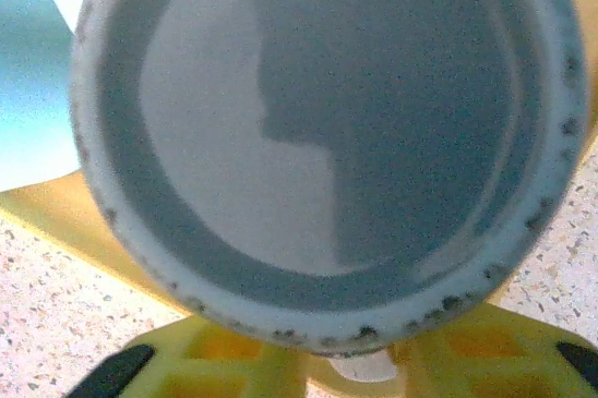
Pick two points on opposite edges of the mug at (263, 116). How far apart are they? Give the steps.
Physical span ≈ 7.5 cm
Edges: (72, 116), (586, 116)
Apparent span = 586 − 72 = 514 px
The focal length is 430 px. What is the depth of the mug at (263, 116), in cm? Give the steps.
Distance from the camera = focal length × physical span / apparent span = 430 × 7.5 / 514 = 6.3 cm
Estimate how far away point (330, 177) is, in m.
0.068
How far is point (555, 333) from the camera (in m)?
0.066
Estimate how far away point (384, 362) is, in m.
0.093
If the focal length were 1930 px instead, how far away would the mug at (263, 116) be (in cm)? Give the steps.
Distance from the camera = focal length × physical span / apparent span = 1930 × 7.5 / 514 = 28.2 cm
